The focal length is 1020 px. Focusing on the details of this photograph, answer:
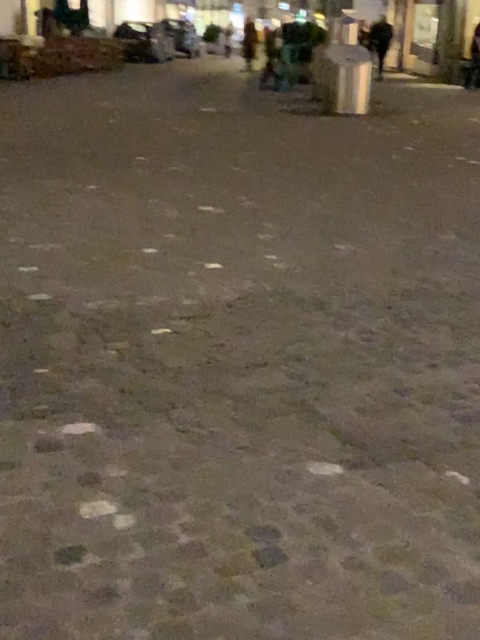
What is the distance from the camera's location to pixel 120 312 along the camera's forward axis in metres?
4.44

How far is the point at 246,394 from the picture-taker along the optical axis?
350cm

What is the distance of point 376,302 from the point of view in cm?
453

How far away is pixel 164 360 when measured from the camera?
384 cm

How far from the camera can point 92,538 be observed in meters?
2.57

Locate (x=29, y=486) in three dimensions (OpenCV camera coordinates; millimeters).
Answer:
(-579, 457, 2860)

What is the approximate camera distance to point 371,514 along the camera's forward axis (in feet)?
8.77

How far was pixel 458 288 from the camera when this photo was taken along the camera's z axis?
4758mm

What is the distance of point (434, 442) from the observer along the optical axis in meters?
3.10

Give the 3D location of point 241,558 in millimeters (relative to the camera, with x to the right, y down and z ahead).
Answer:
(4, 574, 2477)

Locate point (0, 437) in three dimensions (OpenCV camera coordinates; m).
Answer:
(-0.73, 0.36, 3.19)

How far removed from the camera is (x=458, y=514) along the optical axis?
2665mm
